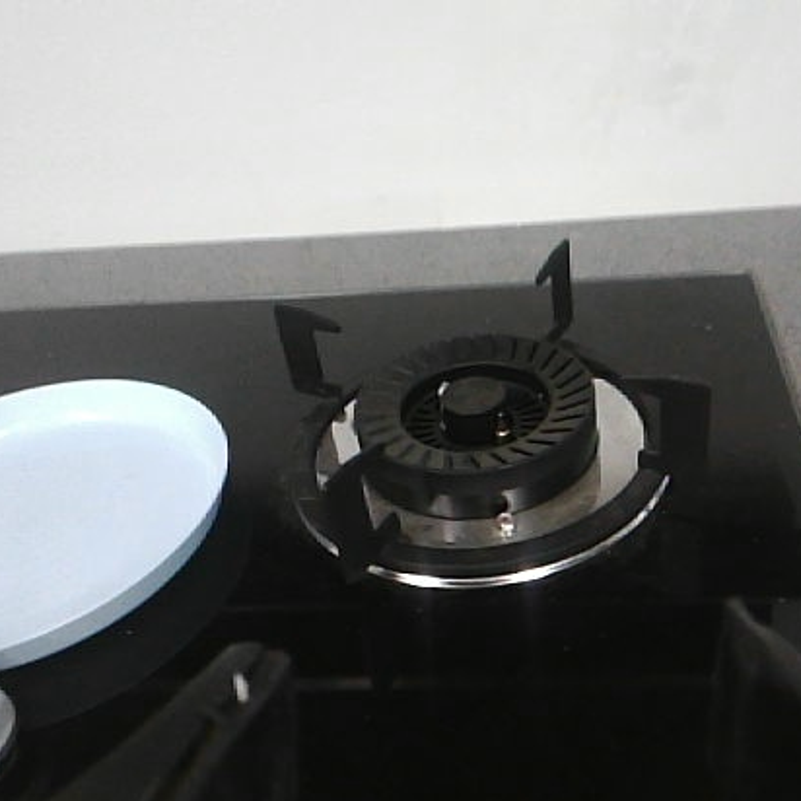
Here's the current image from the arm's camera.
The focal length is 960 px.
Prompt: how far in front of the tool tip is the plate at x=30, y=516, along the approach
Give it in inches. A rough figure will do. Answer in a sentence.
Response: The fingertips would come level with the plate at x=30, y=516 after a forward move of 12in.

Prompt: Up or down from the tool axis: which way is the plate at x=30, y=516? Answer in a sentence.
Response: In the gripper frame, the vertical direction toward the plate at x=30, y=516 is down.

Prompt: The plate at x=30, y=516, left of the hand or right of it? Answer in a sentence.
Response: Aligning the TCP with the plate at x=30, y=516 requires a shift to the left.

